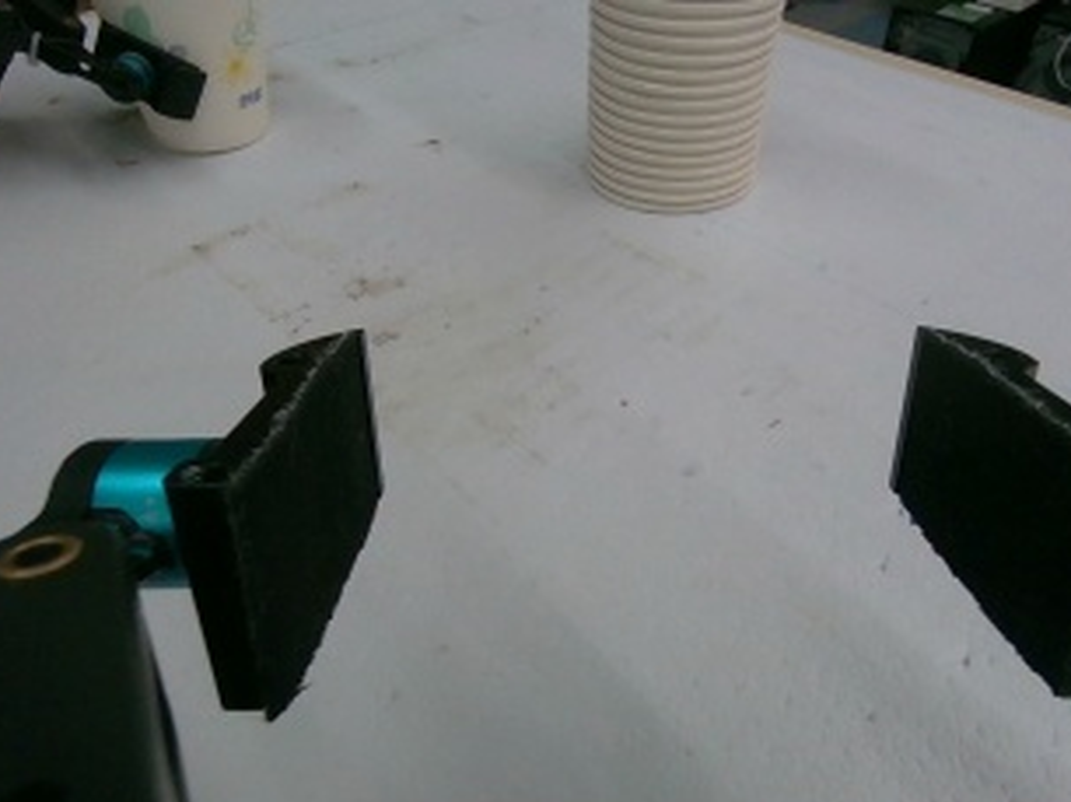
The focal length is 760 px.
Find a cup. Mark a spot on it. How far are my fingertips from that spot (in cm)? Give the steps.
Where the fingertips would meet: at (635, 477), depth: about 11.2 cm
Cup: at (677, 50), depth: about 26.8 cm
Forward = object depth - fingertip depth = 26.8 - 11.2 = 15.6 cm
Right of the fingertips: about 2.7 cm
Down from the fingertips: about -14.0 cm
Straight-line distance = sqrt(forward^2 + right^2 + down^2) = sqrt(15.6^2 + 2.7^2 + (-14.0)^2) = 21.1 cm
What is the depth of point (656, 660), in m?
0.169
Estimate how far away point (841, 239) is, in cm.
29.3
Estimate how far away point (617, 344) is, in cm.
24.7
